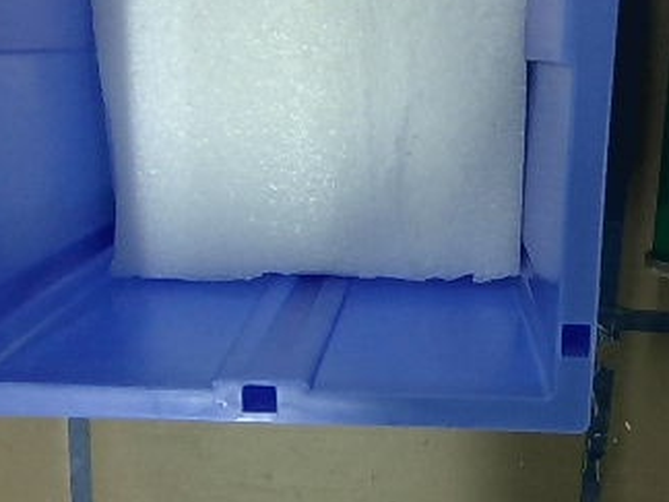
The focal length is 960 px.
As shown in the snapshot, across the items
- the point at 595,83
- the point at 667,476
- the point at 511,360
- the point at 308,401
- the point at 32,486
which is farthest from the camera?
the point at 32,486

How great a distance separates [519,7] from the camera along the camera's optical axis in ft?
1.18

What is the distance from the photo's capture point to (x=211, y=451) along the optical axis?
17.68 inches

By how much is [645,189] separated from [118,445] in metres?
0.27

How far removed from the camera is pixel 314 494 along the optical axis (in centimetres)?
44.9

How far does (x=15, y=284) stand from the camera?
329mm

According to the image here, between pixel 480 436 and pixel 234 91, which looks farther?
pixel 480 436

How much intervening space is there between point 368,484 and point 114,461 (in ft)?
0.39

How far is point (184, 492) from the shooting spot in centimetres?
45.5

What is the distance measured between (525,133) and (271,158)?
3.95 inches

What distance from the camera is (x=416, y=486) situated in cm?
44.2

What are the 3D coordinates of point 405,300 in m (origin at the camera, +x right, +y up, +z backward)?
(0.028, -0.019, -0.374)

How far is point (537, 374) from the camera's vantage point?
0.30m

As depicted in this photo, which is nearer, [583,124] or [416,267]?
[583,124]

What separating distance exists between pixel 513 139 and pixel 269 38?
0.331 ft

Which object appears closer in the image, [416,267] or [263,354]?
[263,354]

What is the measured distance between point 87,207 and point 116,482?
0.15 m

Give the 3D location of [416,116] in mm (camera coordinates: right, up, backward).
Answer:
(32, 52, -371)

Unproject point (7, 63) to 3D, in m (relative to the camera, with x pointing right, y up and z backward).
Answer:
(-0.105, 0.060, -0.320)

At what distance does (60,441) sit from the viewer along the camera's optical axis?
17.93 inches

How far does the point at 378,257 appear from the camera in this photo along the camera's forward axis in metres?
0.39

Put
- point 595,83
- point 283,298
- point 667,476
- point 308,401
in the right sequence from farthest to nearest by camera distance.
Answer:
point 667,476 > point 283,298 > point 308,401 > point 595,83

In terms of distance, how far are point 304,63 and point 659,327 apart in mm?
193
